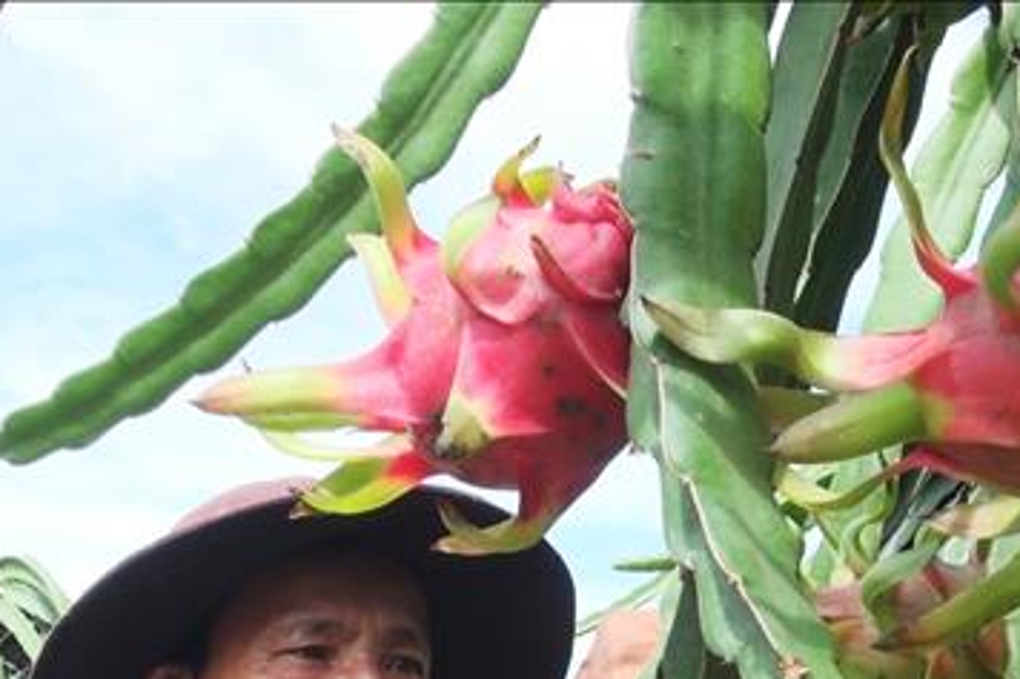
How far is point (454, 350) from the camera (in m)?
0.79
